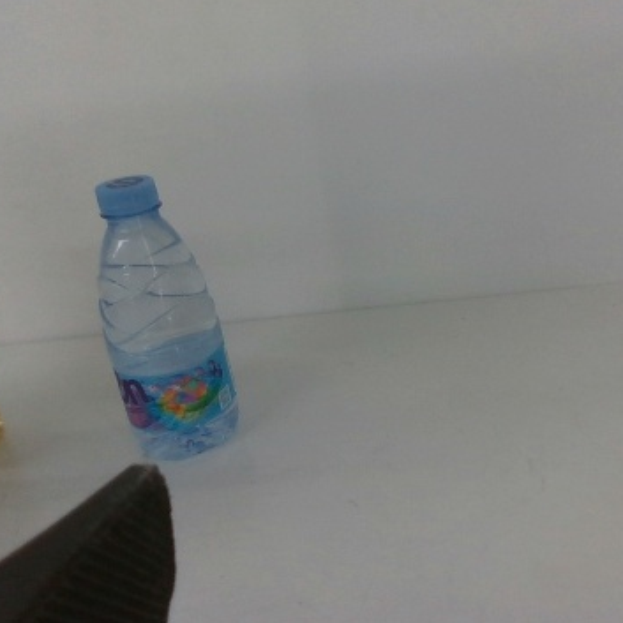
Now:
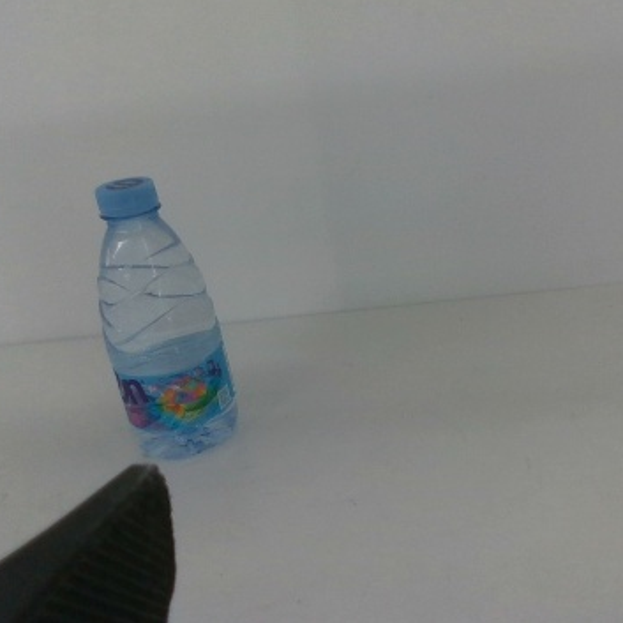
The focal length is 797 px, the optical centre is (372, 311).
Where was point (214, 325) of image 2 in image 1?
[215, 325]
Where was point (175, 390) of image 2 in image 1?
[176, 391]
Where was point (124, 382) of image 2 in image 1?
[124, 381]
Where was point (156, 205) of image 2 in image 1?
[156, 204]
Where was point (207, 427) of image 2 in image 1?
[208, 428]
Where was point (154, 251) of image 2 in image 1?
[155, 250]
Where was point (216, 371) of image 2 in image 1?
[217, 371]
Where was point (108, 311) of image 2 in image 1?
[108, 310]
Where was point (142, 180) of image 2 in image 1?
[142, 179]
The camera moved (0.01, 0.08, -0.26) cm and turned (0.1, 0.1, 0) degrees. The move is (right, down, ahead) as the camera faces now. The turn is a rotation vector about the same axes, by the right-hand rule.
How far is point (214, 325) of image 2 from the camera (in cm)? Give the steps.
Same point in image 1: (215, 325)
Lens distortion: small
With the camera's turn undone = (215, 325) rotated by (-0.1, -0.1, 0) degrees = (214, 326)
Disparity in y = 326 - 325 = 1 px, too small to triangulate
Depth ~ 47.3 cm
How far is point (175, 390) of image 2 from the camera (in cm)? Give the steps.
Same point in image 1: (176, 391)
Lens distortion: small
With the camera's turn undone = (176, 391) rotated by (-0.1, -0.1, 0) degrees = (174, 392)
Disparity in y = 392 - 390 = 2 px, too small to triangulate
Depth ~ 45.9 cm
